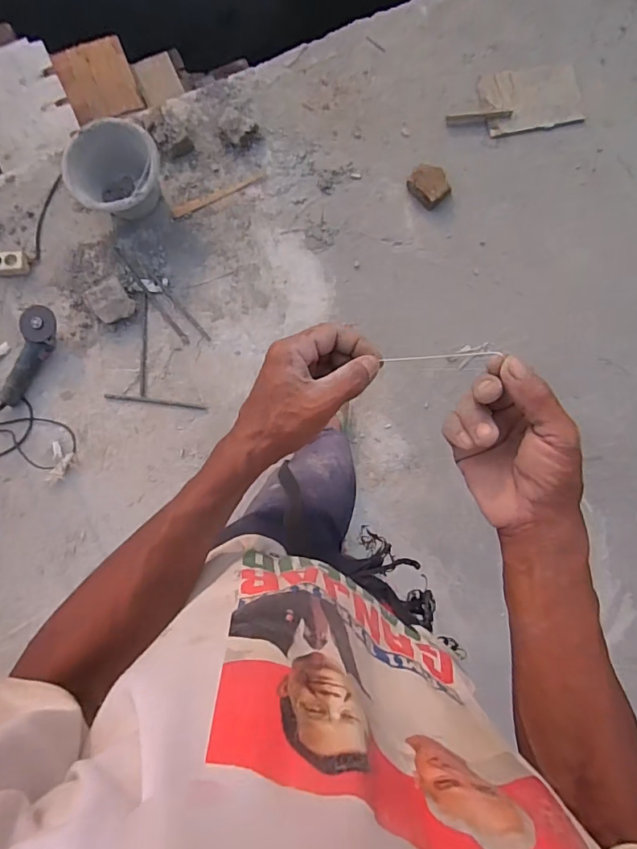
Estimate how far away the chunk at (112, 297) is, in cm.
139.3
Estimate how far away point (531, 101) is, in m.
1.48
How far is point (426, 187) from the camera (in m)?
1.41
